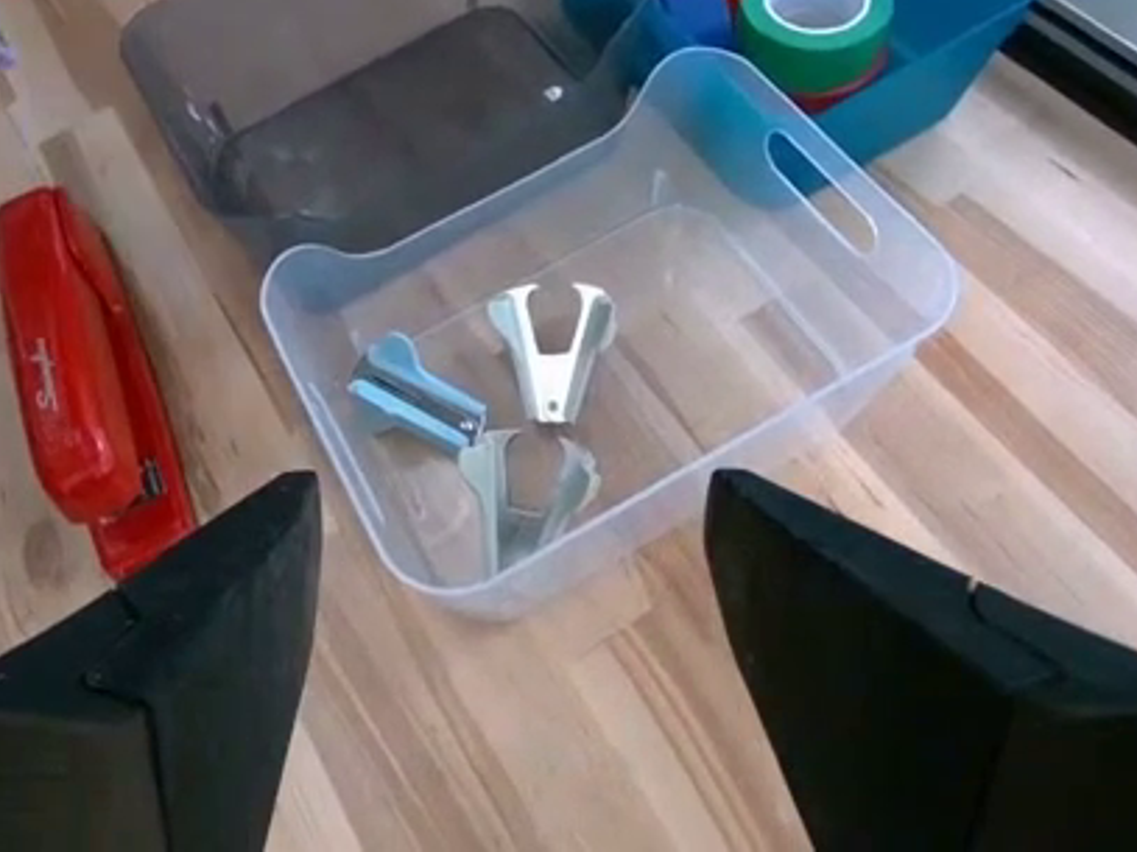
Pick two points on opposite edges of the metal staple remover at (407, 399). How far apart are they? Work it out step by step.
Actual size ≈ 5.4 cm
Endpoints: (361, 358), (463, 449)
Size in the image = √((463 - 361)² + (449 - 358)²) = 137 px
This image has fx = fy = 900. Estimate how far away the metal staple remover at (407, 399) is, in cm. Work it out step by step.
Depth = focal length · actual size / size in the image = 900 · 5.4 / 137 = 35.5 cm
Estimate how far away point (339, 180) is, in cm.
43.6
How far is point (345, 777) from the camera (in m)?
0.308
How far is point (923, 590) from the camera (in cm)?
7.3
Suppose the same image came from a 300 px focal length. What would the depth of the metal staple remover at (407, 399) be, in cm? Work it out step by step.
Depth = focal length · actual size / size in the image = 300 · 5.4 / 137 = 11.8 cm
